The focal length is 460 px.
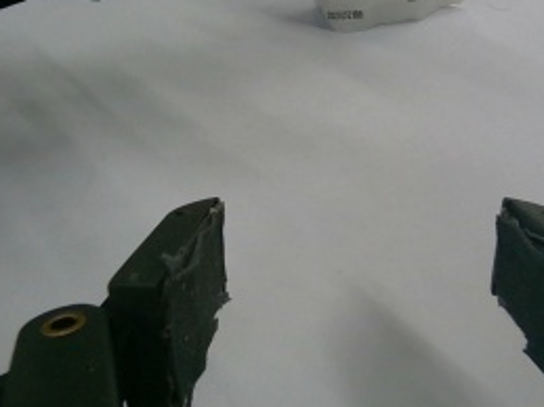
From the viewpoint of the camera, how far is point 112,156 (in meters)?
0.213

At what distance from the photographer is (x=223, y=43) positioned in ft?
0.862

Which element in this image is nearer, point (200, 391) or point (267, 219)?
point (200, 391)

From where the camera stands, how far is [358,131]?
0.652ft

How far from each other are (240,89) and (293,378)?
5.82 inches

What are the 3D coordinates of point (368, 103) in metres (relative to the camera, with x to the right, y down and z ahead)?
(0.045, -0.047, 0.209)

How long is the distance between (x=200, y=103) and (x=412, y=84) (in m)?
0.104

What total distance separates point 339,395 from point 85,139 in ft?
0.542

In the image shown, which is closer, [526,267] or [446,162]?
[526,267]

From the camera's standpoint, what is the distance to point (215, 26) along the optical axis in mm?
277

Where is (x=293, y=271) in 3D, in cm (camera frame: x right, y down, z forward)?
(0.8, 2.4, 15.8)

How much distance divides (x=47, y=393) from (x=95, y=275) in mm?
120

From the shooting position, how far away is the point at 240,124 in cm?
21.3

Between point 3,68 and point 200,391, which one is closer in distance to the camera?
point 200,391

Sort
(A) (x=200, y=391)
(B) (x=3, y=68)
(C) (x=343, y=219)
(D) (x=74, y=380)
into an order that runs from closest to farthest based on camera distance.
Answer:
(D) (x=74, y=380) < (A) (x=200, y=391) < (C) (x=343, y=219) < (B) (x=3, y=68)

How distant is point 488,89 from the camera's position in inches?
8.04

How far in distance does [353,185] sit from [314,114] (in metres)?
0.049

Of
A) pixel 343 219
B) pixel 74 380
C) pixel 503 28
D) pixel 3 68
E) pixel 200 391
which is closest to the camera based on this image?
pixel 74 380

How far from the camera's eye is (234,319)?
0.150 m

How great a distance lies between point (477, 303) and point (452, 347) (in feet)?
0.057

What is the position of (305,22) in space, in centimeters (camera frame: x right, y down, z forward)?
(2.0, -10.6, 26.6)

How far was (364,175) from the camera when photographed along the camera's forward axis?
7.15 inches

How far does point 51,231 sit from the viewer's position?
7.41 inches
